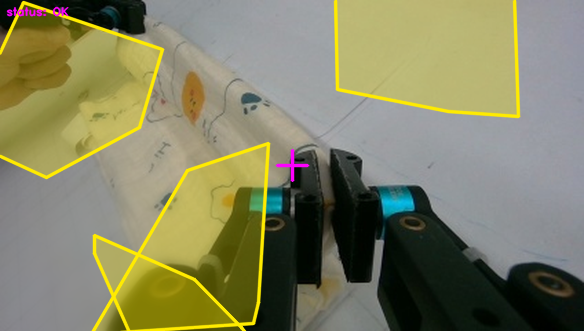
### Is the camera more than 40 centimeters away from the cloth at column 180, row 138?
No.

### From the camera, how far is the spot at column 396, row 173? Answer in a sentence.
Relative to the camera, the spot at column 396, row 173 sits at a depth of 15 centimeters.

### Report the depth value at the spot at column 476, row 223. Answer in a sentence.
The spot at column 476, row 223 sits 13 centimeters from the camera.

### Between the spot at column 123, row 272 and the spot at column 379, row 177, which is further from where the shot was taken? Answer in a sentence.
Between the spot at column 379, row 177 and the spot at column 123, row 272, the object deeper in the scene is the spot at column 123, row 272.

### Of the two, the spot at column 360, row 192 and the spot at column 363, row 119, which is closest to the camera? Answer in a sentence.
Of the spot at column 360, row 192 and the spot at column 363, row 119, nearest the camera position is the spot at column 360, row 192.

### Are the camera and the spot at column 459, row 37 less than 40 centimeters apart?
Yes.

